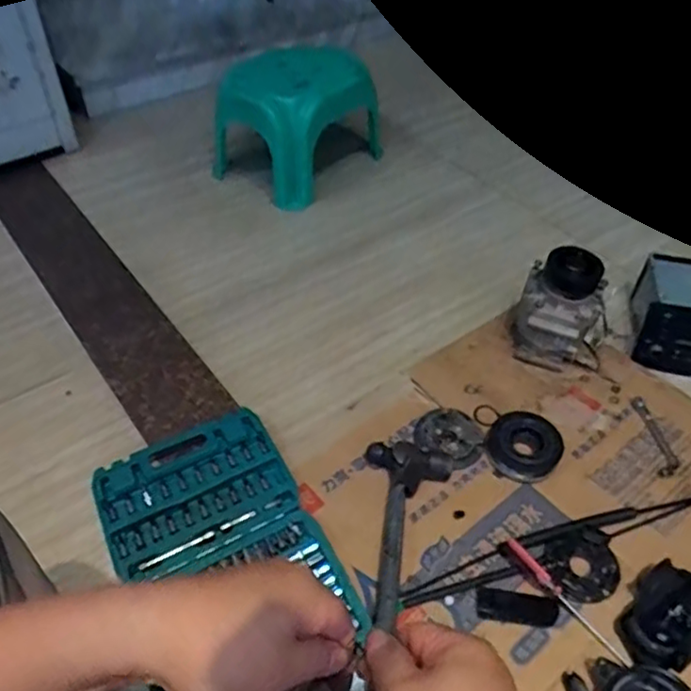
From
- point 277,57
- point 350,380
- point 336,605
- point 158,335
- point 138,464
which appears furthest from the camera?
point 277,57

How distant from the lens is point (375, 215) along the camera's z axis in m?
1.53

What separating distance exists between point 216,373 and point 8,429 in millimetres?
340

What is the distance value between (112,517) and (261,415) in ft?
0.87

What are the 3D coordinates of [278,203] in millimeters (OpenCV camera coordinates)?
(-164, -345, 1543)

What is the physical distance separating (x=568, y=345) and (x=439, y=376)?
23.1 centimetres

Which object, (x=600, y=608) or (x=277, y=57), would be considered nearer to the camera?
(x=600, y=608)

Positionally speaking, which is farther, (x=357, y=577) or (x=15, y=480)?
(x=15, y=480)

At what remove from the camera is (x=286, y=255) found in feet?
4.58

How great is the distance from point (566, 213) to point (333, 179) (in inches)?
23.08

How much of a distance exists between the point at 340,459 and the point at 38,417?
0.51 m

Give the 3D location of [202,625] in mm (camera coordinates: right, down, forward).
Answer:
(-67, 131, 296)

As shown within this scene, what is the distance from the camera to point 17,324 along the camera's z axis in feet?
3.85

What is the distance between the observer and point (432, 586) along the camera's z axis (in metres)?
0.81

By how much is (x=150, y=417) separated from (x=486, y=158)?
115.1 cm

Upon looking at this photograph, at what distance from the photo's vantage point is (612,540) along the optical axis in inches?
33.47

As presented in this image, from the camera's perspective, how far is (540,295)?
3.456 ft

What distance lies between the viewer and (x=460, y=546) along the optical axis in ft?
2.81

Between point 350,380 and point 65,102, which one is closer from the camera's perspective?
point 350,380

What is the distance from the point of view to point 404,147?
1.83 metres

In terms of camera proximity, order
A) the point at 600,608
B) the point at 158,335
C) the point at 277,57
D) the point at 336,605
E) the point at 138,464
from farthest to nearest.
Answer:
the point at 277,57, the point at 158,335, the point at 138,464, the point at 600,608, the point at 336,605

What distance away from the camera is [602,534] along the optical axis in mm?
855

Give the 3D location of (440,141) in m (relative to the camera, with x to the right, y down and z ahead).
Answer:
(0.274, -0.590, 1.831)
